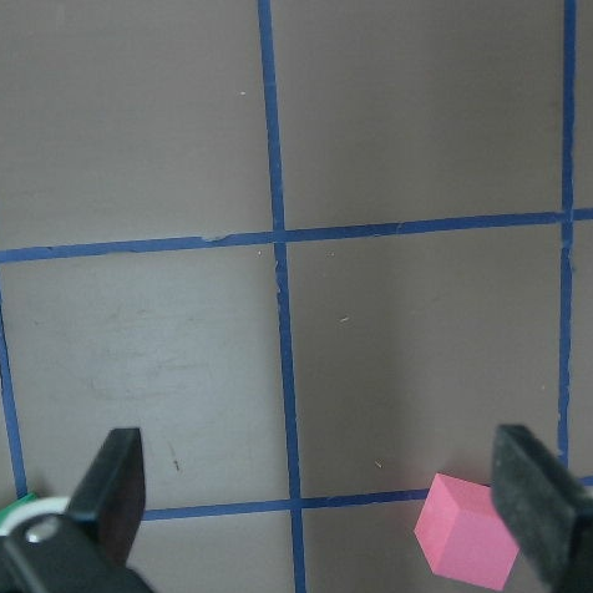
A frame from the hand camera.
**What move in the plane perpendicular to the gripper's axis makes the tool tip face the pink cube near <467, 547> head-on? A rough figure will do.**
13 centimeters right; 22 centimeters down

**If the end effector travels 10 centimeters straight along where it's pointed, does it stop short of the pink cube near <467, 547>? Return a boolean.**
true

